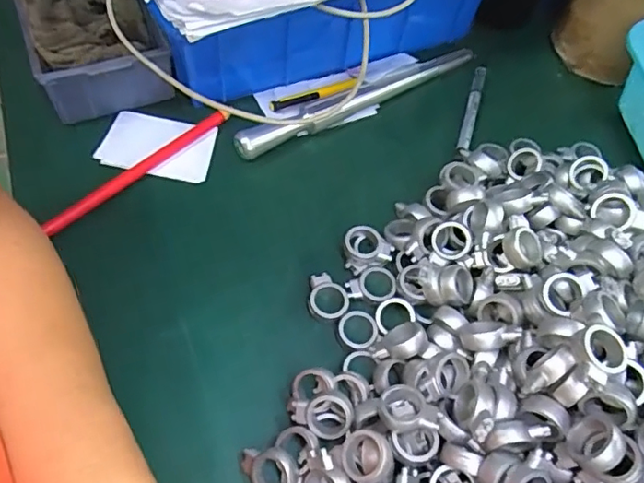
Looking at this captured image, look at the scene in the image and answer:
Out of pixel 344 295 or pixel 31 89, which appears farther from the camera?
pixel 31 89

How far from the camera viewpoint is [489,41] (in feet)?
1.679

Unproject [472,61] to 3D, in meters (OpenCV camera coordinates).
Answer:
(0.134, -0.161, 0.481)

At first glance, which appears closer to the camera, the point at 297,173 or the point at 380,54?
the point at 297,173

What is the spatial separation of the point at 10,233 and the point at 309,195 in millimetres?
201

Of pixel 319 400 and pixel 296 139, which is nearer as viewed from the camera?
pixel 319 400

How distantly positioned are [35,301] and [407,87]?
13.32 inches

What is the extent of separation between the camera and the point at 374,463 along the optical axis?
11.30 inches

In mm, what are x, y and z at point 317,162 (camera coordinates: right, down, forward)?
(-4, -62, 426)

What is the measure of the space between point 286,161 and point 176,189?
0.087m

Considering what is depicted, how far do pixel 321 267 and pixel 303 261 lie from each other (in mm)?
13

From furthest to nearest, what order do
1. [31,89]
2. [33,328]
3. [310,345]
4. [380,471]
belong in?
[31,89] > [310,345] > [380,471] > [33,328]

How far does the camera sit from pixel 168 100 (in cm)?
43.8

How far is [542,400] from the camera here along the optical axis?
0.921ft

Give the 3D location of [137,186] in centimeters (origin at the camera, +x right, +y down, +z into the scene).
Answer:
(-13.7, -4.1, 40.0)

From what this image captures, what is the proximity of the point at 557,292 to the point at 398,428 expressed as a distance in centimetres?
13.0

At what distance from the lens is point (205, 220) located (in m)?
0.387

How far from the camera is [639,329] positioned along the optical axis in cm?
28.7

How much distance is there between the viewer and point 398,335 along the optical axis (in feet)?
1.104

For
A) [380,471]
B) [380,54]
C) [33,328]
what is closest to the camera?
[33,328]

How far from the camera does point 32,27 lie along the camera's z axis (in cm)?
38.7

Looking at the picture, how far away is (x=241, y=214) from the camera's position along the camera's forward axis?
1.287 ft

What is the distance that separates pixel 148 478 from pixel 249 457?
0.293 ft
